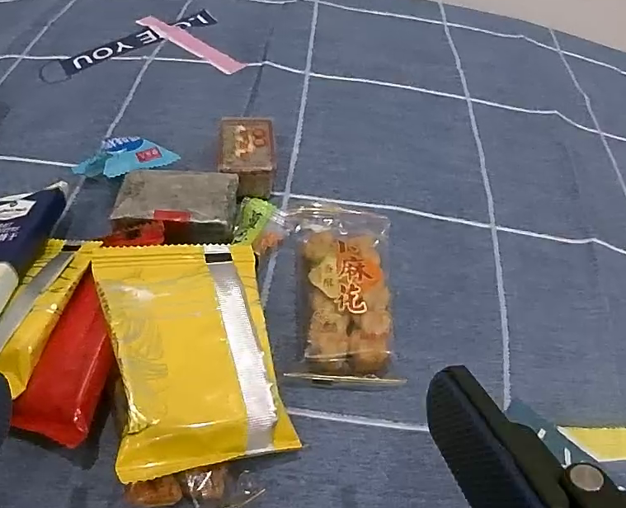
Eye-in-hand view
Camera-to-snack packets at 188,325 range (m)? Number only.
0.193
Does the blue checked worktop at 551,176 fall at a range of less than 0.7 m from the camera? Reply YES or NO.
YES
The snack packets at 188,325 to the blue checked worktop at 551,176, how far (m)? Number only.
0.264
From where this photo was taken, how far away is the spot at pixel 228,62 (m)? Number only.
0.366
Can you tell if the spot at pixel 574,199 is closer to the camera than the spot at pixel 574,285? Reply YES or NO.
NO
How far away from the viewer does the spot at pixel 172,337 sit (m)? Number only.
0.188
